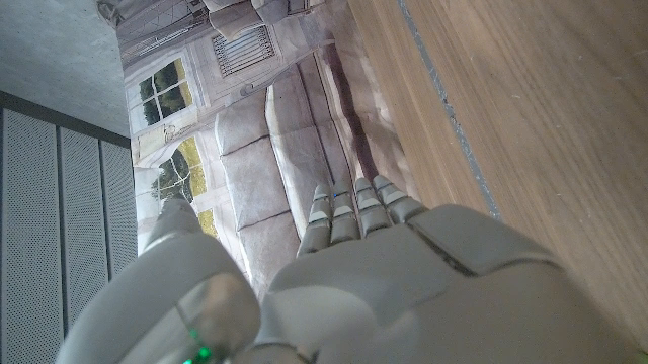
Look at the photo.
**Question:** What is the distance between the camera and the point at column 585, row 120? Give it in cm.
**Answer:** Approx. 14.9 centimetres.

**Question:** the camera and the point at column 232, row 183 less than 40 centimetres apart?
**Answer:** No.

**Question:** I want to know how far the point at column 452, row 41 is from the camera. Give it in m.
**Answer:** Approx. 0.260 metres.

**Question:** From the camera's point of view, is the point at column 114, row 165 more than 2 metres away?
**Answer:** No.

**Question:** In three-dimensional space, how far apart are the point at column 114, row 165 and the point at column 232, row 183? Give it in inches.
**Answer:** Approx. 52.9 inches.

